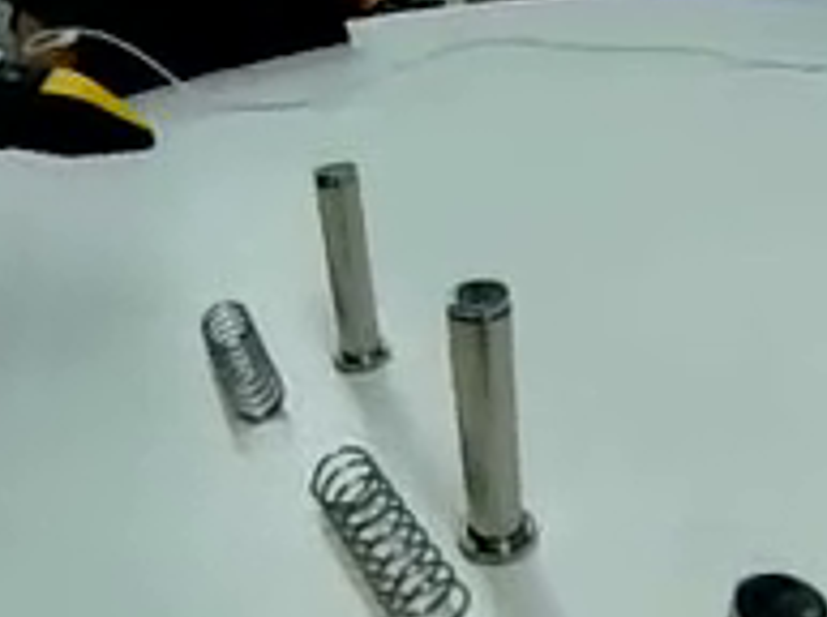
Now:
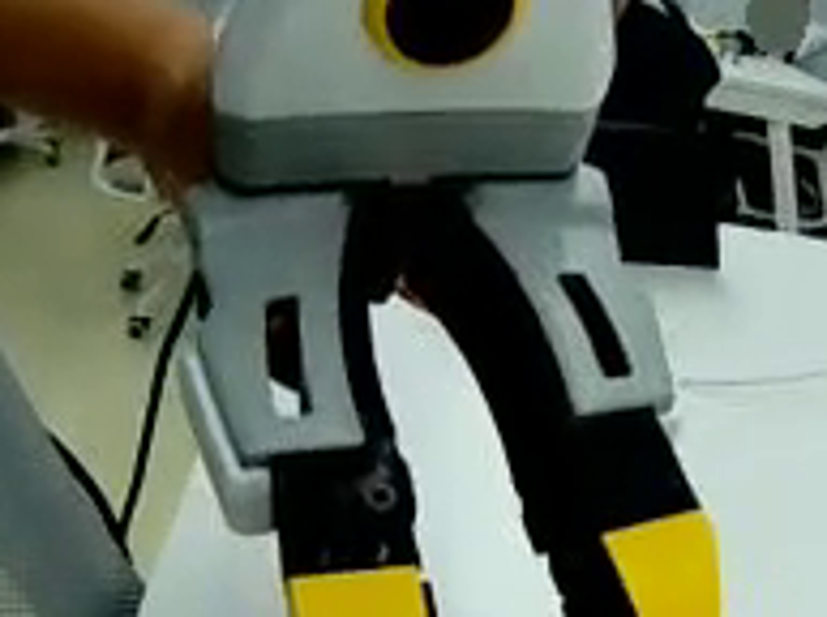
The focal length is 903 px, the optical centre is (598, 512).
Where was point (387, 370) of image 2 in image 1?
[24, 183]
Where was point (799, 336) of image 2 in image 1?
[425, 55]
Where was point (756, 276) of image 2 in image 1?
[386, 36]
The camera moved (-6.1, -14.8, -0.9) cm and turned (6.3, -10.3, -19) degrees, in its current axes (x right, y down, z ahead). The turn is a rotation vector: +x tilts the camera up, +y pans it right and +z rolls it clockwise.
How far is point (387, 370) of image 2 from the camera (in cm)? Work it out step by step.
In image 1: (24, 183)
Lens distortion: too large to triangulate
Depth by eye ~ 50.6 cm
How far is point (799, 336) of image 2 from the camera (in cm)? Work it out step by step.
In image 1: (425, 55)
Lens distortion: too large to triangulate
Depth by eye ~ 65.1 cm
